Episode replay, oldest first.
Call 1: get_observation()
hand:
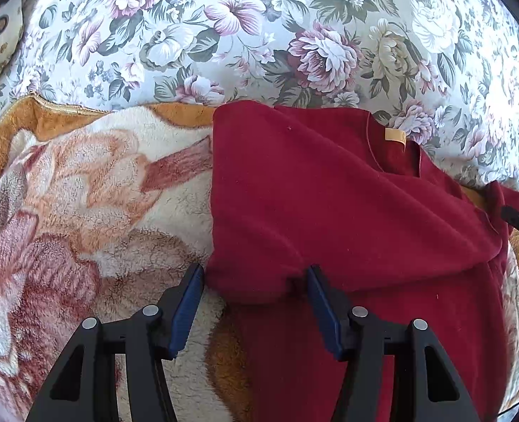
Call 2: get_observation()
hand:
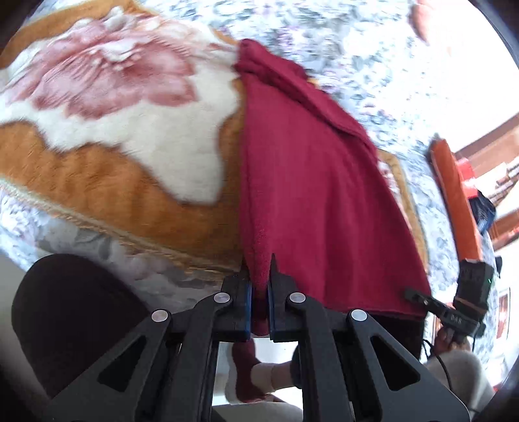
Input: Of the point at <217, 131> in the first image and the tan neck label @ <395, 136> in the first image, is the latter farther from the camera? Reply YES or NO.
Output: YES
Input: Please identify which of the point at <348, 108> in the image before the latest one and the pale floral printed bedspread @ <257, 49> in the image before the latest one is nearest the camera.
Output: pale floral printed bedspread @ <257, 49> in the image before the latest one
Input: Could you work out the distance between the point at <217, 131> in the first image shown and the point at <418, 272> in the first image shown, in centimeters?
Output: 17.1
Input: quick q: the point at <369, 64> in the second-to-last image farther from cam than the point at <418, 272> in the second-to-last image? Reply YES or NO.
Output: YES
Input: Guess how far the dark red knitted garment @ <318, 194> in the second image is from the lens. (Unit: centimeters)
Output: 22.5
